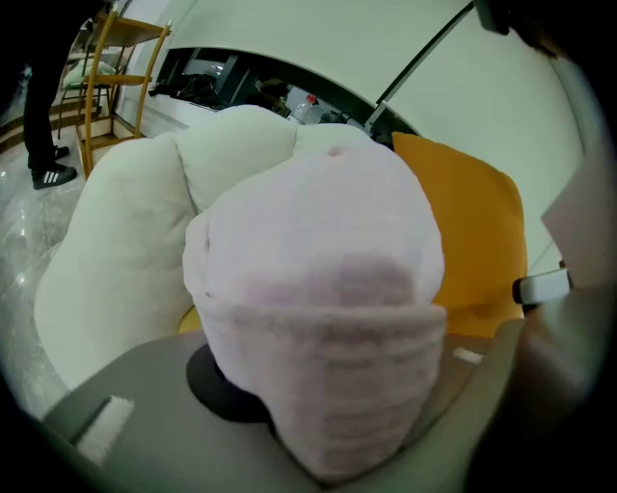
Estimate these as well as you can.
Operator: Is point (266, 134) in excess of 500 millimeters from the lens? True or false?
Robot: False.
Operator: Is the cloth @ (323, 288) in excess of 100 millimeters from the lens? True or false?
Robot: False.
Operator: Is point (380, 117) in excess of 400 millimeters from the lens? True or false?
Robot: True.
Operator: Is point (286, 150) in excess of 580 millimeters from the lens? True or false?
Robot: False.
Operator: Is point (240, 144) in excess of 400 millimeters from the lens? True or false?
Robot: False.
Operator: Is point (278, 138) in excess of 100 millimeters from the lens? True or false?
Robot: True.
